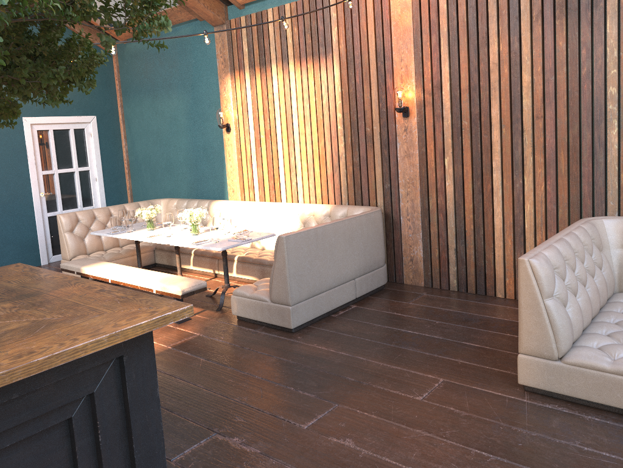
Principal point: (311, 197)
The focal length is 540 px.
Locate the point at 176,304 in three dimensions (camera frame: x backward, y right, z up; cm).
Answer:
(-232, -58, -46)

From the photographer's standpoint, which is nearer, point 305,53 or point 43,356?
point 43,356

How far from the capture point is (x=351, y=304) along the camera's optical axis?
528 cm

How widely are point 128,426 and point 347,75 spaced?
453 cm

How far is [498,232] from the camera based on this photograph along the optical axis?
511cm

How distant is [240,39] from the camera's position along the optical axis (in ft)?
22.8

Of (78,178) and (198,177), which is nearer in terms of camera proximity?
(198,177)

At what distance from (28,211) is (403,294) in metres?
5.72

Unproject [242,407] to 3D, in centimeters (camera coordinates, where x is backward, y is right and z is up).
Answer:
(-341, -44, -133)

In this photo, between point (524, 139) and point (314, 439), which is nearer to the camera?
point (314, 439)

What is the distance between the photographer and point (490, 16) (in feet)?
16.1

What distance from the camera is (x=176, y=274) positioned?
22.9 ft

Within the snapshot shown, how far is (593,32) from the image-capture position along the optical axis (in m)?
4.44

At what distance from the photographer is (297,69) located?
6418mm

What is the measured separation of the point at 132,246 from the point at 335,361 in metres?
4.35

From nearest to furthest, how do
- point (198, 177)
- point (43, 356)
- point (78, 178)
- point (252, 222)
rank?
point (43, 356), point (252, 222), point (198, 177), point (78, 178)

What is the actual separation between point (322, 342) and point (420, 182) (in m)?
2.06

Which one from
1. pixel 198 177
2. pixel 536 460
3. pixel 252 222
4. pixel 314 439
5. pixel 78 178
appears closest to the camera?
pixel 536 460

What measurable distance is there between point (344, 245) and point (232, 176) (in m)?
2.80

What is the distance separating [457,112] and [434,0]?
110 centimetres

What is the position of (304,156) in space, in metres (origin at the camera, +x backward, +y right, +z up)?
(-6.53, -0.08, 0.49)

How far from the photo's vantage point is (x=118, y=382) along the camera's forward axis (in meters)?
2.23

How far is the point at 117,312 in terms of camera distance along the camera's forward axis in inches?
89.3
